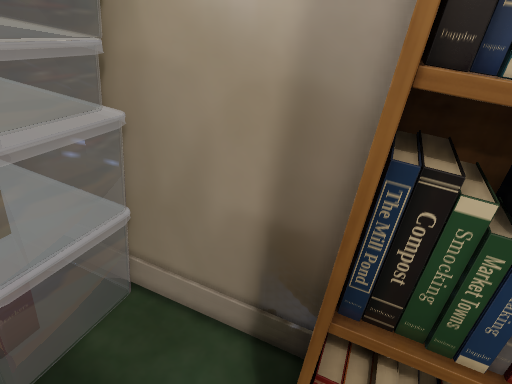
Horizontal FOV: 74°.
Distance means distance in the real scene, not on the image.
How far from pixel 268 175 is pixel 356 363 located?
389 millimetres

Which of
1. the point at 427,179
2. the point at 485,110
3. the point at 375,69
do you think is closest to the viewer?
the point at 427,179

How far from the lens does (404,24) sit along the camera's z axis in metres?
0.53

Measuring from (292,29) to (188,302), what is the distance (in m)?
0.77

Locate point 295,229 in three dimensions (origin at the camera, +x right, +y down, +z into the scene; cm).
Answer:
(8.9, 8.4, 76.1)

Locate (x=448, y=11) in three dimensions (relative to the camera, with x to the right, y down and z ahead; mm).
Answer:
(162, -152, 285)

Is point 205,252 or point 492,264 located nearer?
point 492,264

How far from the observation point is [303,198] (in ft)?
2.37

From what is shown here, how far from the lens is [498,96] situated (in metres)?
0.29

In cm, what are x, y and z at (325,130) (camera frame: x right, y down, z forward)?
(13.3, -11.7, 64.6)

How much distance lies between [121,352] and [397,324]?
69.7 centimetres

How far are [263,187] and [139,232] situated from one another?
43.1cm

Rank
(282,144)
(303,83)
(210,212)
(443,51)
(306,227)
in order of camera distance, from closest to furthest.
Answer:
(443,51) → (303,83) → (282,144) → (306,227) → (210,212)

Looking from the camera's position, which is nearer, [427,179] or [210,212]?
[427,179]

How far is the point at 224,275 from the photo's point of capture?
2.969 ft

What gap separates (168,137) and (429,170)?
1.958 ft

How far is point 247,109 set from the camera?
691 millimetres

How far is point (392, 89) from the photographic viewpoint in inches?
12.26

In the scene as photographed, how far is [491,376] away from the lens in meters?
0.41

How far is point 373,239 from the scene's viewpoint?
40.4 cm

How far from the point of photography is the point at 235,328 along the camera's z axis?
95.4 cm

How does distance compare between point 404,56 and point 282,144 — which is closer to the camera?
point 404,56

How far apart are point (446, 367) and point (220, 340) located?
2.054 ft
